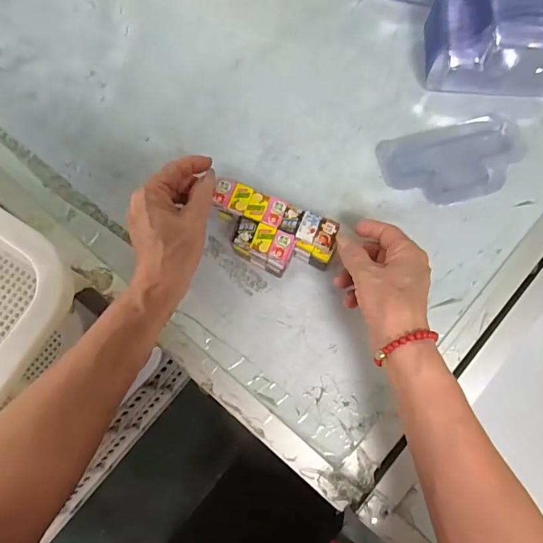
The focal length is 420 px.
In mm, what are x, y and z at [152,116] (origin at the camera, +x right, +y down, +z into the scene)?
(-122, -156, 476)

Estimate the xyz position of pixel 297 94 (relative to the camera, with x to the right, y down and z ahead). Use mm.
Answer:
(29, -180, 471)

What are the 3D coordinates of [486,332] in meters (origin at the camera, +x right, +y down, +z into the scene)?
(0.202, 0.058, 0.380)

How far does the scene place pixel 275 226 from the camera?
38.7 cm

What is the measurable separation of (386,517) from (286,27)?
0.523 metres

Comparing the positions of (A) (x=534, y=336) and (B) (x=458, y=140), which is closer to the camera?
(A) (x=534, y=336)

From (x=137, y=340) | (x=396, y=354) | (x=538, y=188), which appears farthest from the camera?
(x=538, y=188)

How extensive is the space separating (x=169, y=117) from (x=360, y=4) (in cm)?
25.1

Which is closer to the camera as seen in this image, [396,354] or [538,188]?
[396,354]

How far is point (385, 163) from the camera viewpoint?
1.437 ft

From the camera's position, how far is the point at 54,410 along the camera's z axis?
284mm

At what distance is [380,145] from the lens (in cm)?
44.5

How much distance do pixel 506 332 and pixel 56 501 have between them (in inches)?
15.56

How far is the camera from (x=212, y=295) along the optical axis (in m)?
0.405

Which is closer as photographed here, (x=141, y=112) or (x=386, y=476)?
(x=386, y=476)

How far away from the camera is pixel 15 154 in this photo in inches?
18.39

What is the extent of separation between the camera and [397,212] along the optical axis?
0.421 meters

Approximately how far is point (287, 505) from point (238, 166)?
0.411m

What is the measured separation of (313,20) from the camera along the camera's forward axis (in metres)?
0.523

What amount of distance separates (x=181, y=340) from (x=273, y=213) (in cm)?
14.4

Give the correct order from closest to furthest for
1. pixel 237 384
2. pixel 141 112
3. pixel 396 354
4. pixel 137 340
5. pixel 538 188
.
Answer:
pixel 396 354
pixel 137 340
pixel 237 384
pixel 538 188
pixel 141 112

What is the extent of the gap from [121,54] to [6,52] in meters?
0.121

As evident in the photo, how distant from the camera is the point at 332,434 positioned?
36.0cm
